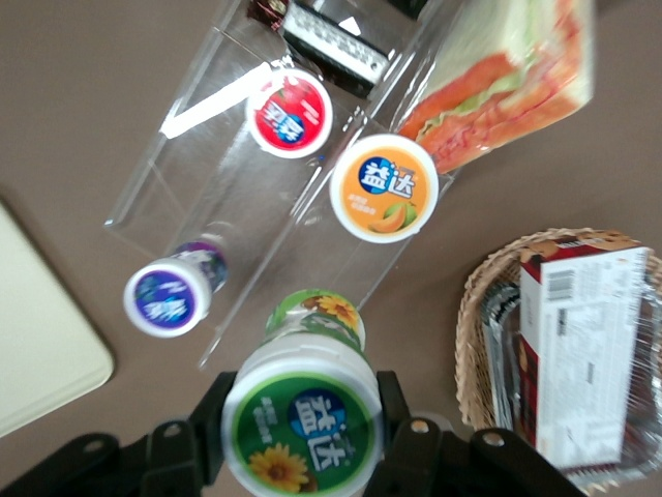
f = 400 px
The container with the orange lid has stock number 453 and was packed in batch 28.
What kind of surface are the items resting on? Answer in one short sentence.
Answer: They are resting on a plain brownish surface.
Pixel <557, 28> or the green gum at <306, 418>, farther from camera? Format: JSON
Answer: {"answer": "pixel <557, 28>"}
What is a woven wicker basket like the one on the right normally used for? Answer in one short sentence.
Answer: It is normally used for holding or carrying things.
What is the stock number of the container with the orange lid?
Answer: Stock number 453
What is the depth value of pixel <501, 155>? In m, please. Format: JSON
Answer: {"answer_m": 0.420}
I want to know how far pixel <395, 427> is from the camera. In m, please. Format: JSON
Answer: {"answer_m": 0.111}
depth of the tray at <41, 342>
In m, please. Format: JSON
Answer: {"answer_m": 0.470}
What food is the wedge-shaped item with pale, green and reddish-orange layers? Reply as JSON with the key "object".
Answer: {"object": "sandwich"}
